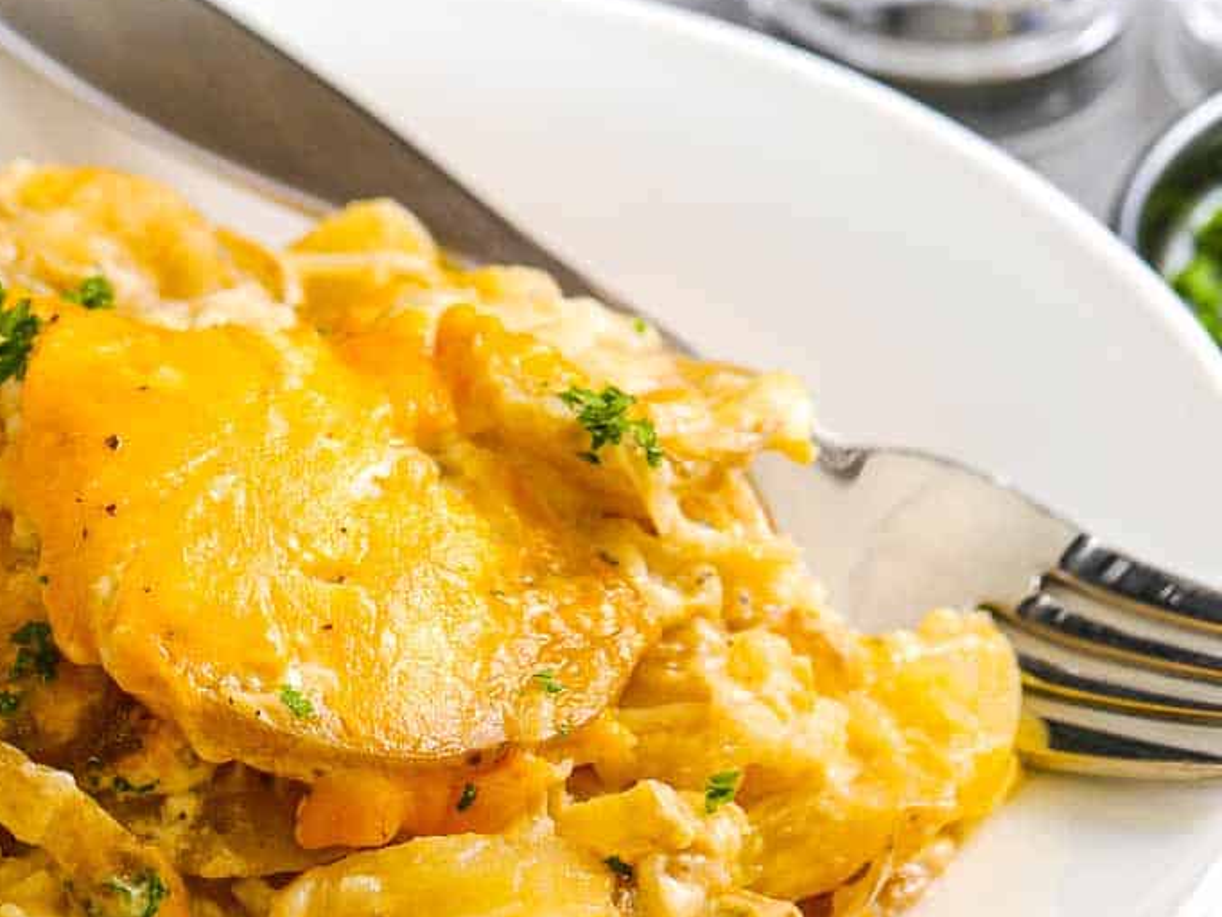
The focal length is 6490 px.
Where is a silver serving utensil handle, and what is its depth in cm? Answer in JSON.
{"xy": [171, 51], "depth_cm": 73.8}
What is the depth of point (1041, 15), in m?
0.80
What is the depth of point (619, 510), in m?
0.64
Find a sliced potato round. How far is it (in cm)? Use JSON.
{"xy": [309, 551], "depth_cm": 62.3}
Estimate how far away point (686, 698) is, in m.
0.64
